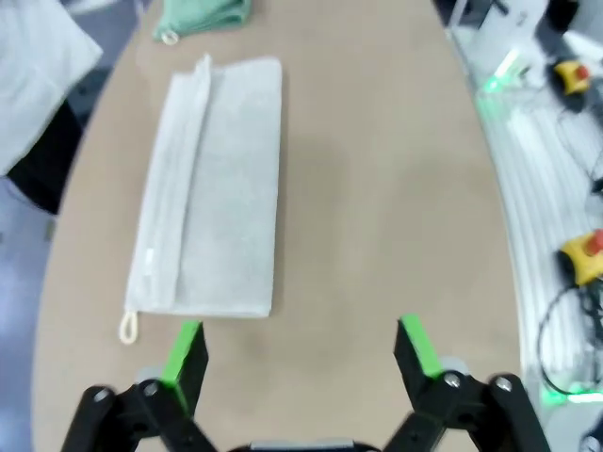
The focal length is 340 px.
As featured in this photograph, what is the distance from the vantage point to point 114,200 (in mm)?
400

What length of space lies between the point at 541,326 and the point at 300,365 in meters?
0.432

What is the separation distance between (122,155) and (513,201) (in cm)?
65.8

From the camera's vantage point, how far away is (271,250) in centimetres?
37.1

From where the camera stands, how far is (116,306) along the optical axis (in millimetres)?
348

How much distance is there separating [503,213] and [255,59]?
0.422 meters

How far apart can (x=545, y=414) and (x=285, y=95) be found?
2.144ft

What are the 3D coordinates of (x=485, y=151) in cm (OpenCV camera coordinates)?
(25.8, -11.3, 42.1)

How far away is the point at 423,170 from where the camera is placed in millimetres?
408

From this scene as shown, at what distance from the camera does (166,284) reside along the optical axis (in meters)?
0.358

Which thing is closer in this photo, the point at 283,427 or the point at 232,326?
the point at 283,427

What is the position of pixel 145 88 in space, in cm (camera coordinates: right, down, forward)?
(-24.5, -22.6, 47.1)

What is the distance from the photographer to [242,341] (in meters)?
0.336

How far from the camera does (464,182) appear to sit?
1.321 ft

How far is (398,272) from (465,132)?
23.6 cm

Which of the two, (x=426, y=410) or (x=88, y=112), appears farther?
(x=88, y=112)

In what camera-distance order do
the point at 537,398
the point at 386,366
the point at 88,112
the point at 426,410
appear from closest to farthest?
the point at 426,410 < the point at 386,366 < the point at 537,398 < the point at 88,112

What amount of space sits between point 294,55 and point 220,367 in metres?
0.451

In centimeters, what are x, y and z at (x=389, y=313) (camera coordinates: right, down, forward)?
(9.4, 8.6, 34.5)

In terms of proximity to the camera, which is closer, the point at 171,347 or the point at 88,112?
the point at 171,347

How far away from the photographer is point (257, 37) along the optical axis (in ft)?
1.659

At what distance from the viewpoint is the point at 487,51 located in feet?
2.010

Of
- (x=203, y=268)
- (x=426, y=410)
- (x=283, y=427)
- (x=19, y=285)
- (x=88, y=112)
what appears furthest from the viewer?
(x=19, y=285)
